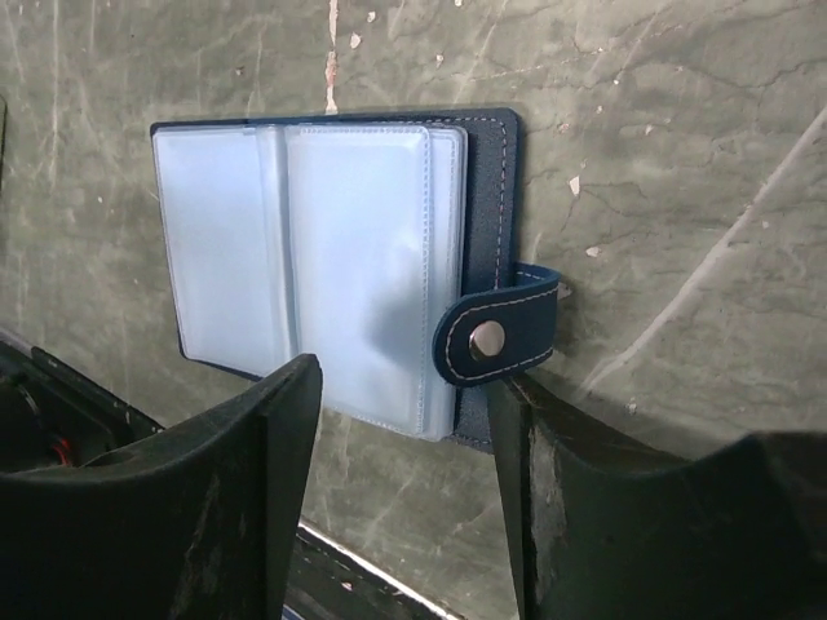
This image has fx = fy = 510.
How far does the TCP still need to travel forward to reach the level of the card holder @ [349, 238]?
3.7 centimeters
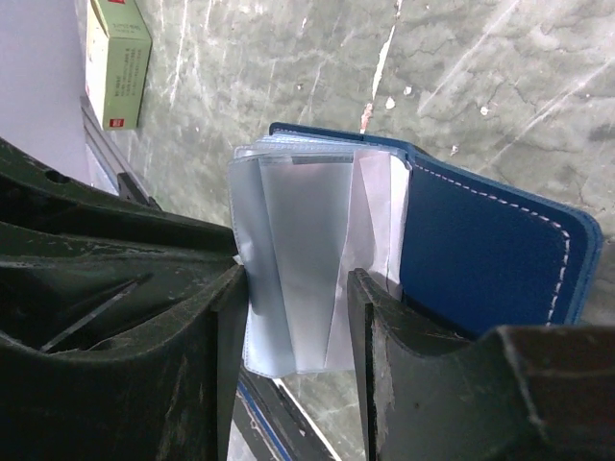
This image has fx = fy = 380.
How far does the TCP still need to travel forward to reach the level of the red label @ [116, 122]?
22.5 centimeters
